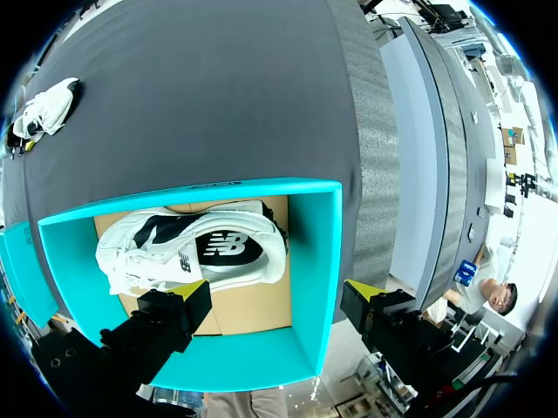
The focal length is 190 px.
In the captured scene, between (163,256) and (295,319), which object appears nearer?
(163,256)

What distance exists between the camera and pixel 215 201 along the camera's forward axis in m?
0.25

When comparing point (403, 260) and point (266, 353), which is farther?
point (403, 260)

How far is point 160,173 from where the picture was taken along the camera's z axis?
230 millimetres

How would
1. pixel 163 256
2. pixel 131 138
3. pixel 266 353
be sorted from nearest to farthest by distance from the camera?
pixel 163 256
pixel 131 138
pixel 266 353

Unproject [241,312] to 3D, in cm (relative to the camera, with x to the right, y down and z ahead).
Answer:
(-6.5, 18.1, 29.8)

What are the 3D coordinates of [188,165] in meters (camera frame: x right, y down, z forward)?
(-0.129, -0.070, 0.238)

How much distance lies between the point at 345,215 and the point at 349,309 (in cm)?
23.3

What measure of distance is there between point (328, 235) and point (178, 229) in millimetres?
150

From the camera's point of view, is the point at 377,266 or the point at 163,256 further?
the point at 377,266

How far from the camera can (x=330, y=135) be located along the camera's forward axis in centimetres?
27.7

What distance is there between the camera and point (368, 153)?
302 mm

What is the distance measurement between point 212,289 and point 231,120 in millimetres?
228

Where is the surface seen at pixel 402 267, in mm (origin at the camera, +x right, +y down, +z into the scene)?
(555, 242, 659)

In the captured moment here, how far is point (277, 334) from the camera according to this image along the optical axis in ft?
1.01

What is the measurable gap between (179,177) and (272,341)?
330 millimetres

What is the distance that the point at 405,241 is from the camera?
2.091 feet

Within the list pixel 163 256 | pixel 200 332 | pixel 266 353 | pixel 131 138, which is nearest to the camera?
pixel 163 256

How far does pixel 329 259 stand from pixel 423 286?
690 mm

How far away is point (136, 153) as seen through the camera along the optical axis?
0.21 meters

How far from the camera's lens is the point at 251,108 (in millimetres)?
242

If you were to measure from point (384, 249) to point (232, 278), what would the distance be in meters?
0.33

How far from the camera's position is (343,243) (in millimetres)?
320
